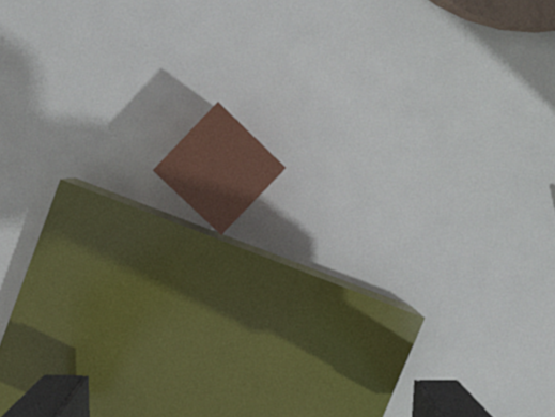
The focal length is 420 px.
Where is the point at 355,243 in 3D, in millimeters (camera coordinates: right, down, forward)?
(20, 9, 112)

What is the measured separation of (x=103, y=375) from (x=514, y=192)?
0.376 feet

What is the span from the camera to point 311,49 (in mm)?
106

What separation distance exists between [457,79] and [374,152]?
2.8cm

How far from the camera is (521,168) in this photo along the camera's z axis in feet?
0.371

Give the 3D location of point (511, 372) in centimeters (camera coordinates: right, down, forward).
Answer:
(6.4, 4.5, 11.9)

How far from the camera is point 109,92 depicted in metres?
0.103

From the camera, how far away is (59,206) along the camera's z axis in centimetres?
9.7

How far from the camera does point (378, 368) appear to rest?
0.107m

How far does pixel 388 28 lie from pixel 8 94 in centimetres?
9.7

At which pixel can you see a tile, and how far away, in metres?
[195, 336], 0.103 metres

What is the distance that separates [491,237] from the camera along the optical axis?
115 mm

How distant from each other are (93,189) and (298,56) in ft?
0.199

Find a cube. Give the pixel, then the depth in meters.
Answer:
(219, 168), 0.088 meters

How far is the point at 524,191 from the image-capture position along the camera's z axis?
114mm

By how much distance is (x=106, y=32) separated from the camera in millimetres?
101
